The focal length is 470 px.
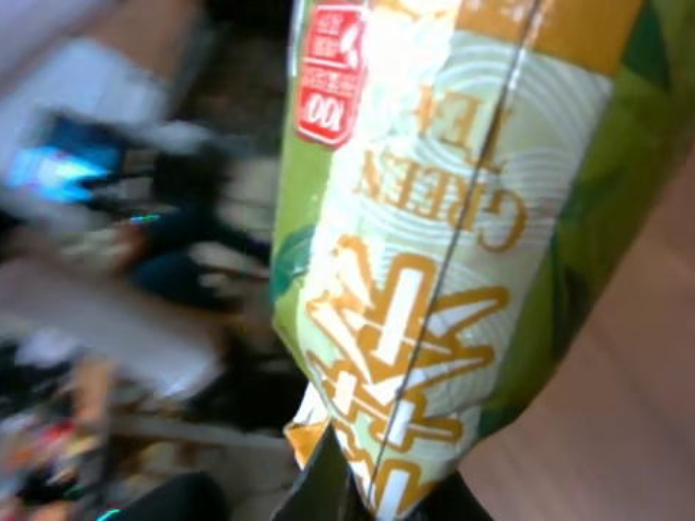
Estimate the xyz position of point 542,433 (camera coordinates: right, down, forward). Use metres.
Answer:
(0.143, 0.127, 0.334)

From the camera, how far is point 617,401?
30.1cm

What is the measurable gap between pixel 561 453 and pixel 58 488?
1258 mm

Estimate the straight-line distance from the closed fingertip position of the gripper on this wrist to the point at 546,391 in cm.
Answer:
29.4

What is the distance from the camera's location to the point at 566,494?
0.306 metres

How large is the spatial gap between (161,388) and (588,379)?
14.14 inches

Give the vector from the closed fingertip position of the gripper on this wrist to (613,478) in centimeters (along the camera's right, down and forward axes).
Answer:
(16.3, 10.5, 19.2)

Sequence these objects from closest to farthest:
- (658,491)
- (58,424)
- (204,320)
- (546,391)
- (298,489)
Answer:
(298,489), (658,491), (546,391), (204,320), (58,424)

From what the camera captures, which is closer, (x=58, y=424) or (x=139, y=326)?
(x=139, y=326)

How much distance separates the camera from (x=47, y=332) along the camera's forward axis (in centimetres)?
38.6

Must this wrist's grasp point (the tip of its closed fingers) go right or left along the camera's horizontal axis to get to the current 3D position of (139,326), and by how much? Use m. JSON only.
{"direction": "left", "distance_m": 0.184}

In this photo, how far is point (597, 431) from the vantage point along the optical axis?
11.98 inches

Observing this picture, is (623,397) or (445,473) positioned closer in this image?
(445,473)

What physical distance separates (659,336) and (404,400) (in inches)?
12.02

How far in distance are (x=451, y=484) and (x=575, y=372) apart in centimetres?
31.2

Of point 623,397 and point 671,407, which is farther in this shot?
point 623,397

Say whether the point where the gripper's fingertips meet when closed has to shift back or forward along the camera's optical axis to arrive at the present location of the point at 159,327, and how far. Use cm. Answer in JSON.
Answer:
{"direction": "forward", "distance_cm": 33.1}

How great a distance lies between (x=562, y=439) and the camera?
1.054ft

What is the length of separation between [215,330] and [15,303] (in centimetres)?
15.6

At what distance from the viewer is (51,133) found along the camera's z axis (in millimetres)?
2072

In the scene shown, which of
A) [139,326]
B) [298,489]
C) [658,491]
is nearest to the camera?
[298,489]

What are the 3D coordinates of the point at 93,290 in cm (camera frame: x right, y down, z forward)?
(-20.3, 2.4, 39.1)

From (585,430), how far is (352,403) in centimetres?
30.8

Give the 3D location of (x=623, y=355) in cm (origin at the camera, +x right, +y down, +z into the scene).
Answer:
(18.9, 6.5, 30.8)

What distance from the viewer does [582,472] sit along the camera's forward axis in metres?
0.303

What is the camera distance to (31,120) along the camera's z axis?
2173 mm

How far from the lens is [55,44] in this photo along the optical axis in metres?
0.302
